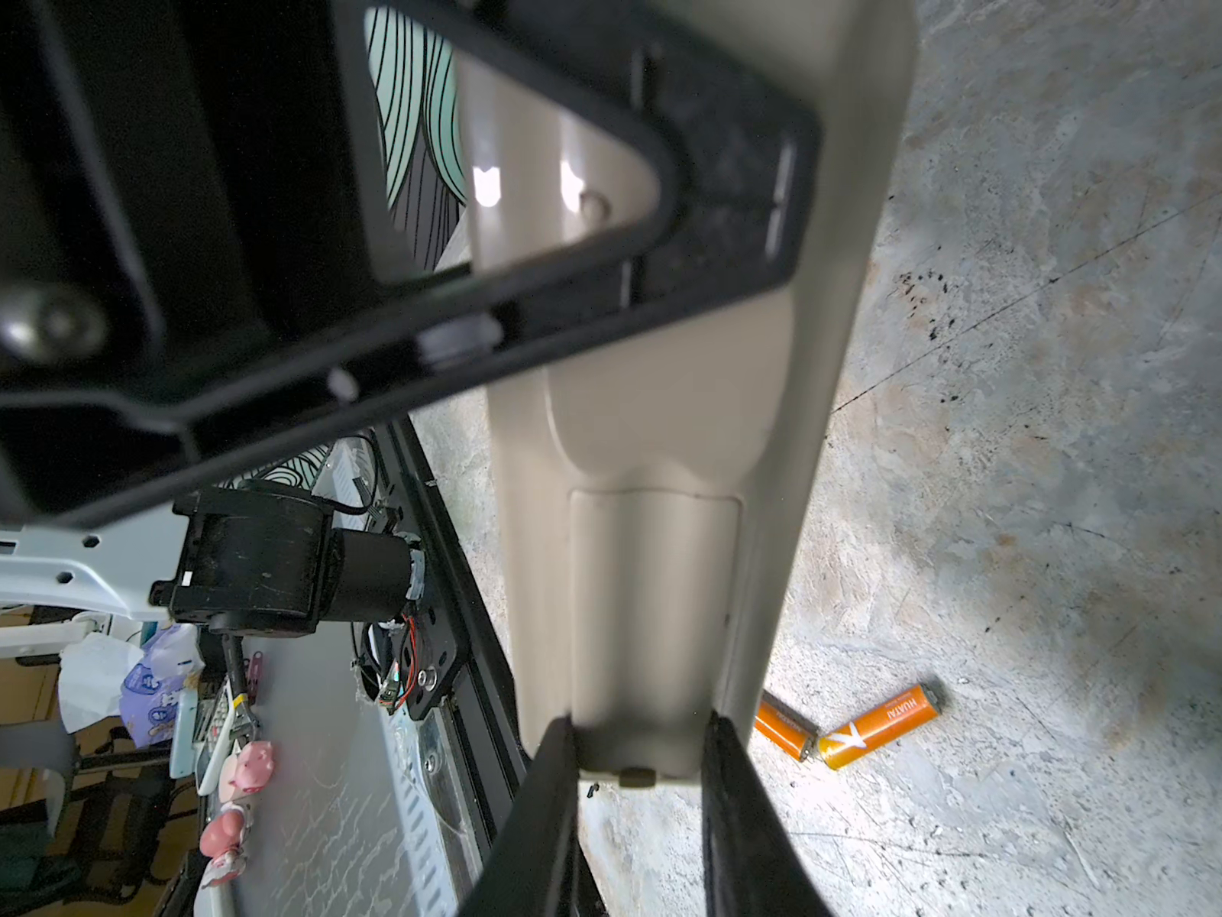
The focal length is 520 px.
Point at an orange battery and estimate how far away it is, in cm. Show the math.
Location: (901, 714)
Edge pixels: (821, 758), (931, 698)
Size in the image = sqrt((931 - 821)**2 + (758 - 698)**2) = 125 px
Real size ~ 4.3 cm
Distance = focal length * real size / size in the image = 520 * 4.3 / 125 = 17.9 cm
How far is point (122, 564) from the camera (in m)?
0.271
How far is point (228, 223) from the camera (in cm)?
5.4
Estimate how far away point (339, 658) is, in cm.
48.1
